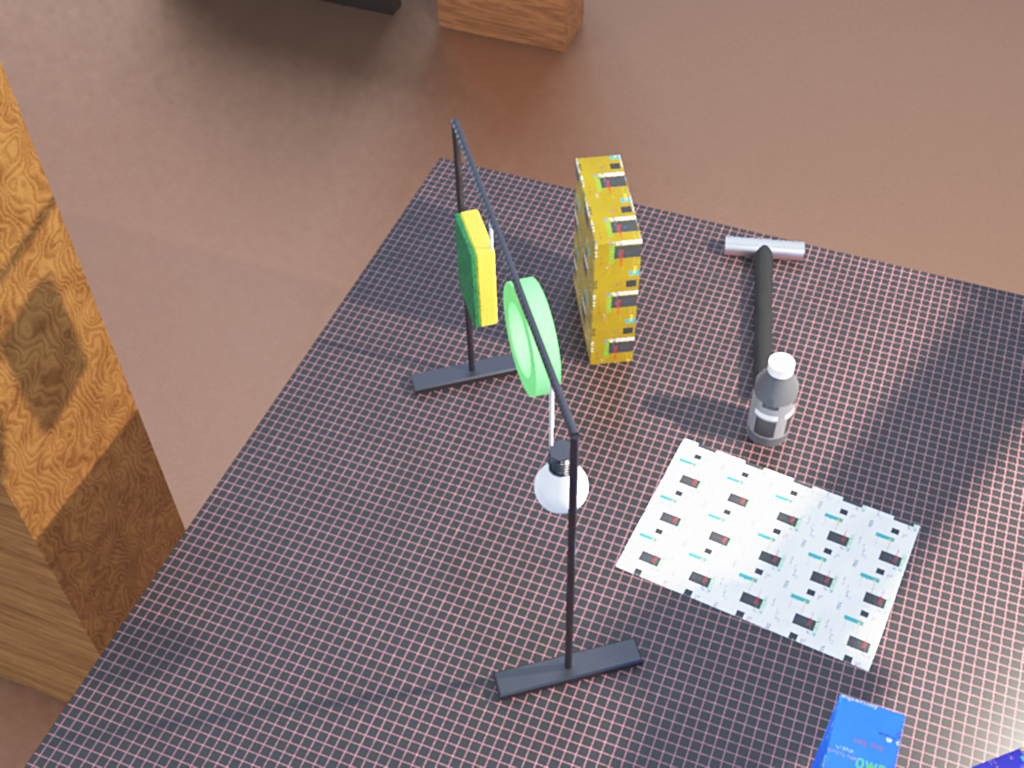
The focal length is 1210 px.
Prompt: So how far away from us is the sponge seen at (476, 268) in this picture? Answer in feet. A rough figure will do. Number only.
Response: 4

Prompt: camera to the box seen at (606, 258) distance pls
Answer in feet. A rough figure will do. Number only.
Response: 5

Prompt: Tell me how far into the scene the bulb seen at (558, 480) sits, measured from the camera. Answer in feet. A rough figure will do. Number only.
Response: 4

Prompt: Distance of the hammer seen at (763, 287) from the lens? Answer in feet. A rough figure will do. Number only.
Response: 5

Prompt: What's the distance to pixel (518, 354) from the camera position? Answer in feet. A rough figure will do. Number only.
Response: 4

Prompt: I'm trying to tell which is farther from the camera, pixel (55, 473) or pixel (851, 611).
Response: pixel (55, 473)

